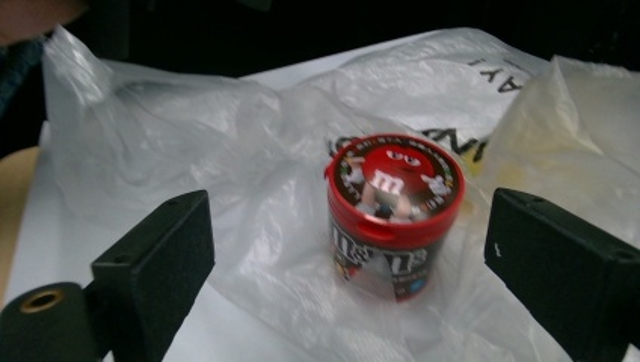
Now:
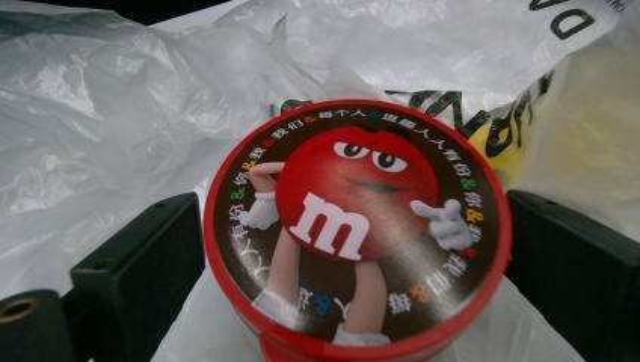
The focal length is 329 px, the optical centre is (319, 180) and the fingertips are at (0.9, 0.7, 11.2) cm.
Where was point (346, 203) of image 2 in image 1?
[393, 174]
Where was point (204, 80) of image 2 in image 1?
[291, 121]
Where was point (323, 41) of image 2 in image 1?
[366, 100]
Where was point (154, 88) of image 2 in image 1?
[266, 124]
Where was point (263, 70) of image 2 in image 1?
[325, 116]
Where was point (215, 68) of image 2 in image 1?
[299, 114]
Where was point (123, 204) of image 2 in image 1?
[237, 191]
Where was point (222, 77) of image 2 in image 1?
[301, 120]
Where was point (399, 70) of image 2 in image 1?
[416, 120]
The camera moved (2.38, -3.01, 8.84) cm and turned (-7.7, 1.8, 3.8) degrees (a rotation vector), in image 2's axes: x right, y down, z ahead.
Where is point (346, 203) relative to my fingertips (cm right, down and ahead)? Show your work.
Same point in image 1: (393, 174)
Lens distortion: small
Without the rotation = (393, 174) rotated by (7.7, -1.8, -3.8) degrees = (381, 125)
Disparity in y = 125 - 203 = -78 px
Pixels from centre = 125 - 180 = -55 px
Depth = (focal length * move down - pixels from centre * move ahead) / disparity = (329 * (-3.01) - (-55) * 8.84) / (-78) = (-990.29 - (-486.2)) / (-78) = -504.09 / (-78) = 6.5 cm
Right of the camera = (x - centre x) * depth / focal length = (346 - 319) * 6.5 / 329 = 0.5 cm
Down from the camera = (y - centre y) * depth / focal length = (203 - 180) * 6.5 / 329 = 0.5 cm
Offset = (right, down, depth) - fingertips = (0.5, 0.5, 6.5) - (0.9, 0.7, 11.2) = (-0.4, -0.2, -4.7) cm
Between the fingers? maybe
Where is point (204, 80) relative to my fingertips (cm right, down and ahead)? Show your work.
Same point in image 1: (291, 121)
Lens distortion: small
Without the rotation = (291, 121) rotated by (7.7, -1.8, -3.8) degrees = (274, 76)
Disparity in x = 274 - 204 = 70 px
Pixels from centre = 274 - 319 = -45 px
Depth = (focal length * move right - pixels from centre * move ahead) / disparity = (329 * 2.38 - (-45) * 8.84) / 70 = (783.02 - (-397.8)) / 70 = 1180.82 / 70 = 16.9 cm
Right of the camera = (x - centre x) * depth / focal length = (204 - 319) * 16.9 / 329 = -5.9 cm
Down from the camera = (y - centre y) * depth / focal length = (80 - 180) * 16.9 / 329 = -5.1 cm
Offset = (right, down, depth) - fingertips = (-5.9, -5.1, 16.9) - (0.9, 0.7, 11.2) = (-6.8, -5.8, 5.7) cm
Between the fingers? no
